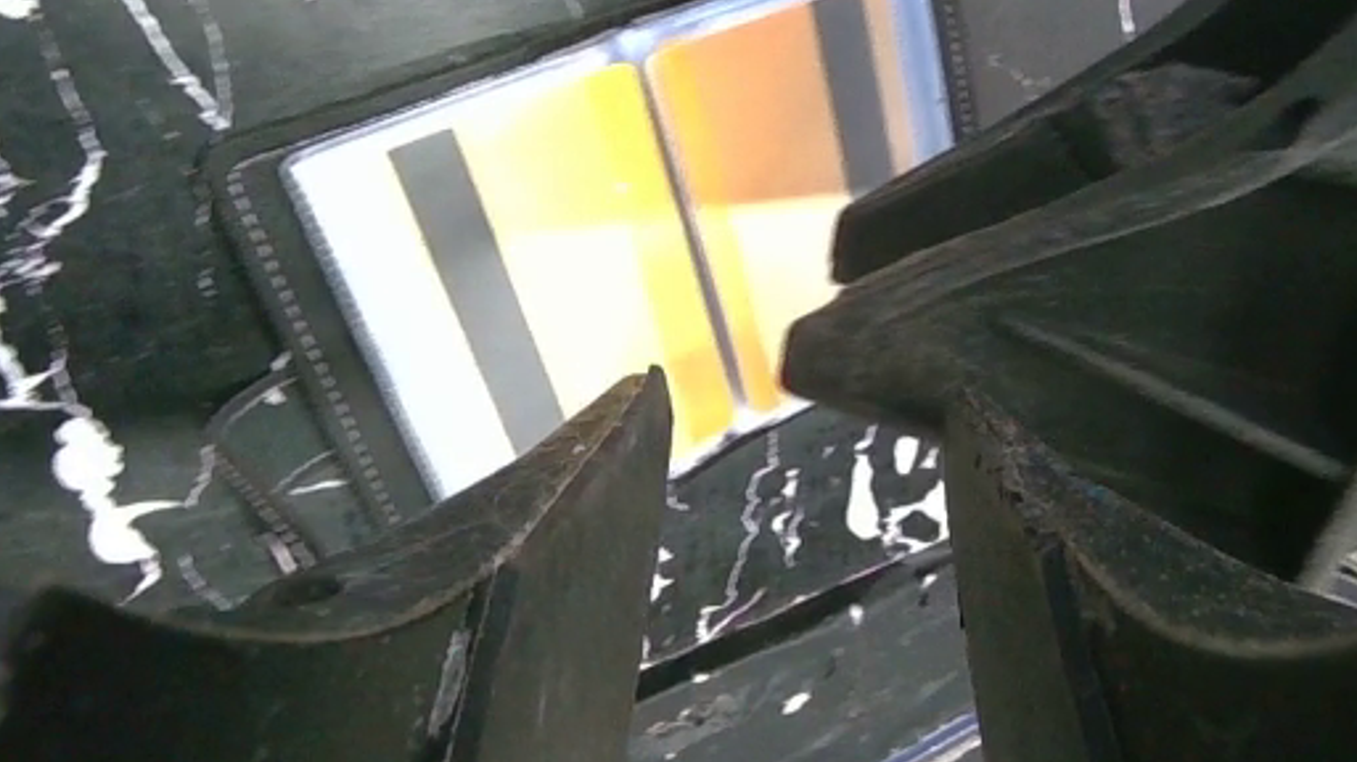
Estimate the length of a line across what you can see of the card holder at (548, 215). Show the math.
Physical span ~ 9.8 cm
Edges: (568, 33), (695, 464)
Apparent span = sqrt((695 - 568)**2 + (464 - 33)**2) = 449 px
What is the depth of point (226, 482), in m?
0.186
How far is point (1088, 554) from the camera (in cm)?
8.5
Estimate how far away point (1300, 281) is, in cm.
13.2
